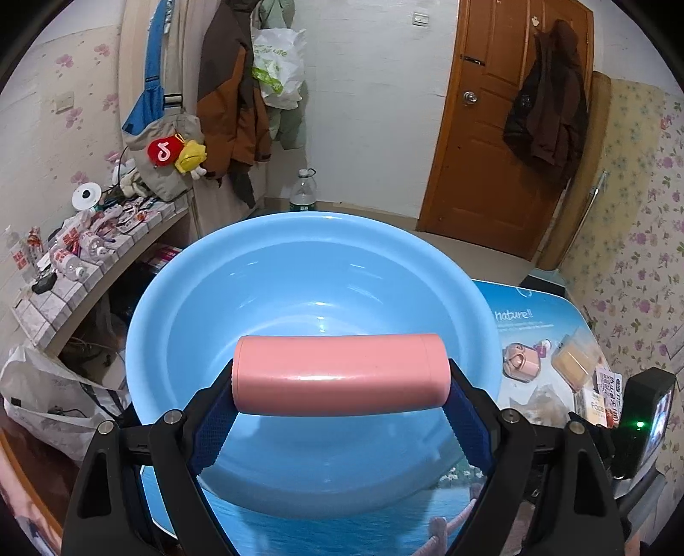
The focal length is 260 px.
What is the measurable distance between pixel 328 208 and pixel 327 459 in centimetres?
157.7

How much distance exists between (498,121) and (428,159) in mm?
497

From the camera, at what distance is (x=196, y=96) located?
625 millimetres

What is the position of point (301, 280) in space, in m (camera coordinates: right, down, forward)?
(-0.041, -0.009, 0.272)

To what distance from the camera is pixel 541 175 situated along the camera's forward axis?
114.5 cm

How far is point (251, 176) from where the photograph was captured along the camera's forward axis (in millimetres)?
1309

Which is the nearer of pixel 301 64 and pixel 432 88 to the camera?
pixel 301 64

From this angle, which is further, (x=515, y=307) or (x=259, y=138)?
(x=259, y=138)

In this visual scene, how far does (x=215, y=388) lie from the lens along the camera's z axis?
85 millimetres

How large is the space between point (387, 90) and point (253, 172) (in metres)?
0.867

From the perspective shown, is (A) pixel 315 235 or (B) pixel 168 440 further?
(A) pixel 315 235

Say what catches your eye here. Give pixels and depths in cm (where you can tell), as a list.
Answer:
- grey bag [166,182]: 70.0 cm
- dark jacket [545,94]
- brown wooden door [492,141]: 112.3 cm
- yellow plushie [188,156]: 65.9 cm
- coats [233,86]: 61.6 cm
- tiled shelf [64,295]

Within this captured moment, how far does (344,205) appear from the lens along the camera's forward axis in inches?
62.65

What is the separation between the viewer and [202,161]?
0.696 meters

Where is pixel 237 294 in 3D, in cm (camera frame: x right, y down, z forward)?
(-10.1, 0.5, 24.2)

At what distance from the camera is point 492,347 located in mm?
146

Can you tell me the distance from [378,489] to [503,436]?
0.056m

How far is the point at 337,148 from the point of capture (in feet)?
4.457
